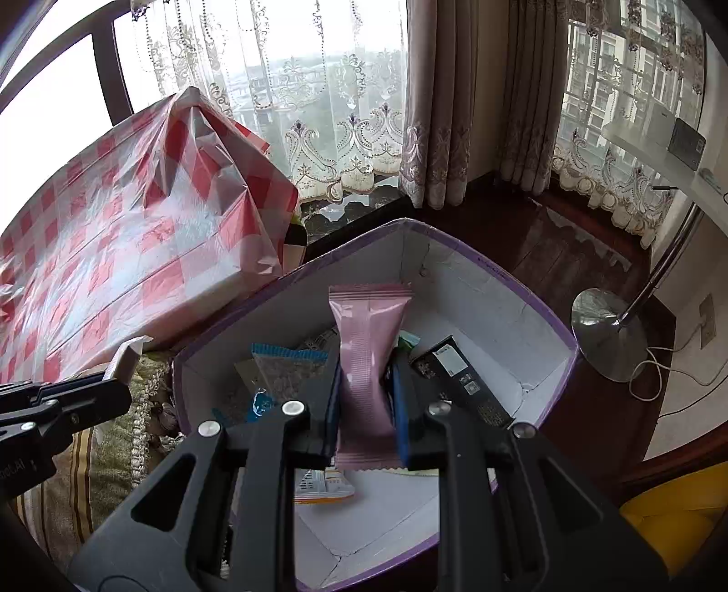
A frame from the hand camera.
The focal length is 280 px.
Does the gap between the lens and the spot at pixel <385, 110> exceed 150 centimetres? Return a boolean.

false

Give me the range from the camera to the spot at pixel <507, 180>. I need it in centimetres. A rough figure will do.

136

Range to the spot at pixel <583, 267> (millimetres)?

1134

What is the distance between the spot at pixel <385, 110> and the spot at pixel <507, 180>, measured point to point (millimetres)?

806

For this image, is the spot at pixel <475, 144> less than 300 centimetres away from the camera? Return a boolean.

true

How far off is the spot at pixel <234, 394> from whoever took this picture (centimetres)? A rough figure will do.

27

